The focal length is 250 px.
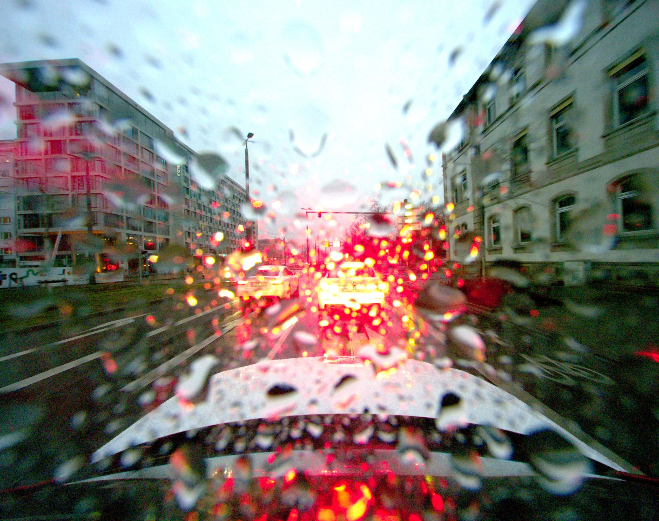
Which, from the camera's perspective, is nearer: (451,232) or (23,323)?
(23,323)

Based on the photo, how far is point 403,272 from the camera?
6143 mm

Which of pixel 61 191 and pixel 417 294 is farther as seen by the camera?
pixel 61 191

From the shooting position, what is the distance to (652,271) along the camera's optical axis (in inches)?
293

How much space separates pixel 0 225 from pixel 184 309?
237 feet

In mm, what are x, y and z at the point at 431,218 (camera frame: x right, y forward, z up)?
(7761, 19034, 3154)

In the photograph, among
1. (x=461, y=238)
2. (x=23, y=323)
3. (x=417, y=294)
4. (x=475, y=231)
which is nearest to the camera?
(x=417, y=294)

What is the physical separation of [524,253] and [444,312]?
9220 millimetres

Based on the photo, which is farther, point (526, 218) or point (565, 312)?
point (526, 218)

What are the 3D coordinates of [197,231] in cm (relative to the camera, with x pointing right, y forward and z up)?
(-3604, 6976, 792)

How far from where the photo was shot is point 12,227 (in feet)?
163

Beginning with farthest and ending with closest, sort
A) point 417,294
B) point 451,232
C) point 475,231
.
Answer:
1. point 451,232
2. point 475,231
3. point 417,294

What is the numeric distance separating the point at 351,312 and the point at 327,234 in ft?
220

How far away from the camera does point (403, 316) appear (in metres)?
6.08

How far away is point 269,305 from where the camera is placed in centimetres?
860

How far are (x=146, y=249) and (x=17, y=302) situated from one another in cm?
1253

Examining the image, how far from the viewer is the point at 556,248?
10895mm

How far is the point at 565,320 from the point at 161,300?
1296cm

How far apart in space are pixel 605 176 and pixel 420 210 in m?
11.0

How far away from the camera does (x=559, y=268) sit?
10833 mm

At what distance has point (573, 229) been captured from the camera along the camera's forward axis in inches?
382

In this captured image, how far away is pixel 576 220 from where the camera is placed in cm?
959

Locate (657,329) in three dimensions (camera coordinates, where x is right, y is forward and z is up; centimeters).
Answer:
(601, 447, -124)
